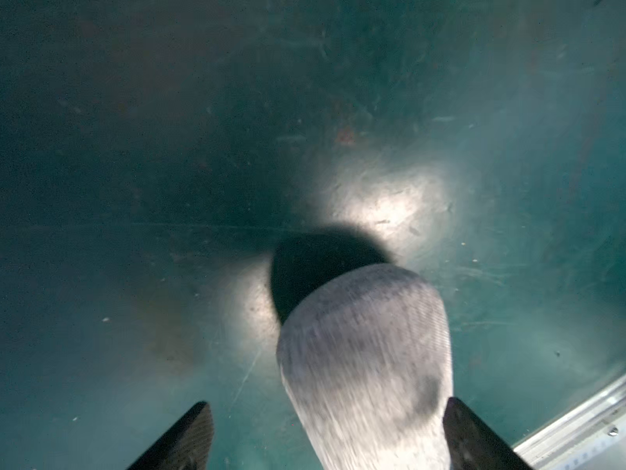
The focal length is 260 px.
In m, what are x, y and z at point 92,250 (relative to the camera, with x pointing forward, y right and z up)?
(0.083, -0.066, -0.005)

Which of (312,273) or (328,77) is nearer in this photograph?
(328,77)

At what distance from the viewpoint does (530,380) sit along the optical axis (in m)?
0.171

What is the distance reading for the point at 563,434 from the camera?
221mm

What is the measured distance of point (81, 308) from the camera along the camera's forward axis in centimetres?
8.9

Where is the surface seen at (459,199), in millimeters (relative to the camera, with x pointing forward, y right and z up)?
(100, 57, 13)

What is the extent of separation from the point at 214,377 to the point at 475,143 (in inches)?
5.25

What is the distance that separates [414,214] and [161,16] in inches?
3.53

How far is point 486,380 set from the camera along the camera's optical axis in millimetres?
159

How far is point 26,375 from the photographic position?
0.095 meters

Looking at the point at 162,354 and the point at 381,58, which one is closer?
the point at 381,58

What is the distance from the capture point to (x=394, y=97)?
0.266 ft

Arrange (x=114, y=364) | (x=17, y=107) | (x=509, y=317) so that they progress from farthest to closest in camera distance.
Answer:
(x=509, y=317) > (x=114, y=364) > (x=17, y=107)

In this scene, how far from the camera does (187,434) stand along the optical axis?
0.251 ft

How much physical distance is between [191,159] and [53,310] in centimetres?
6.5

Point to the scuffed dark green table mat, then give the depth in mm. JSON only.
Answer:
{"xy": [118, 163], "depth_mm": 75}

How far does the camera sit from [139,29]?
2.57 inches

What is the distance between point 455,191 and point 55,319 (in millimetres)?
145

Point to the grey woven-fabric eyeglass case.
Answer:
[366, 358]
